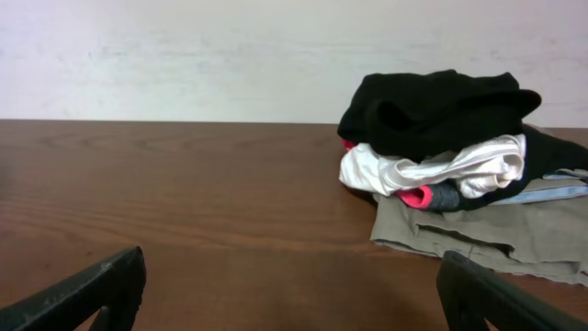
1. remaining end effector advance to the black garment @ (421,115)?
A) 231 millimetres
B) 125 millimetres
A
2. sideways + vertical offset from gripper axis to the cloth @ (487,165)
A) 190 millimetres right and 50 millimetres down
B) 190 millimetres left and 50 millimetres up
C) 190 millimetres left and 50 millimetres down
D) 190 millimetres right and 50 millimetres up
A
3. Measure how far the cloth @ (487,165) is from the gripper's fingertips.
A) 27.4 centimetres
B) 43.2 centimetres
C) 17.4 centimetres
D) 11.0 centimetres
A
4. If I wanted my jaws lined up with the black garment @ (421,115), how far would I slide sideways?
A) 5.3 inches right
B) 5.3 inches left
A
